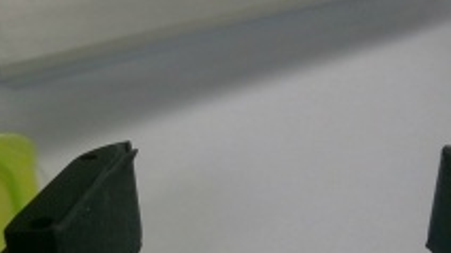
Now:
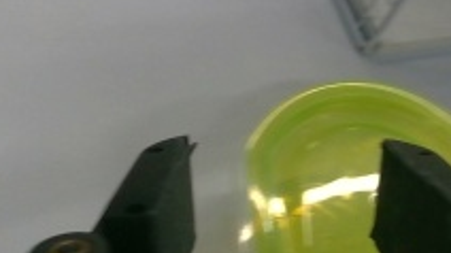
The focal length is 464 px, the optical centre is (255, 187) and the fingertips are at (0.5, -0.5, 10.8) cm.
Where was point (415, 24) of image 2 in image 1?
[38, 38]
